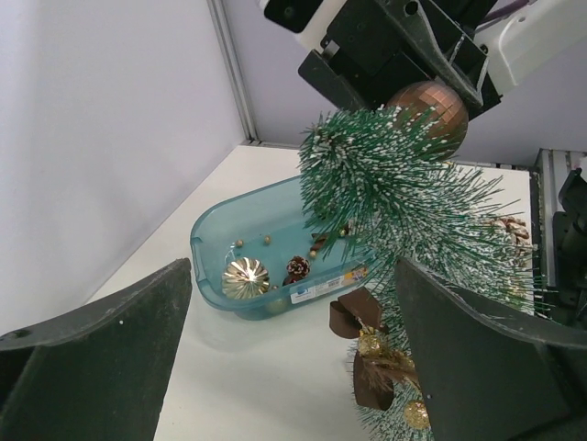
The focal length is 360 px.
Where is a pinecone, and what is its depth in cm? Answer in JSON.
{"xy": [298, 266], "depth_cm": 59.2}
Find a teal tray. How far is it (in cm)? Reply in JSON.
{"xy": [270, 210], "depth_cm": 69.5}
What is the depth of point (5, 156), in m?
0.512
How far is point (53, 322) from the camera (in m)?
0.083
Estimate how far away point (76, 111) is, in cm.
59.3
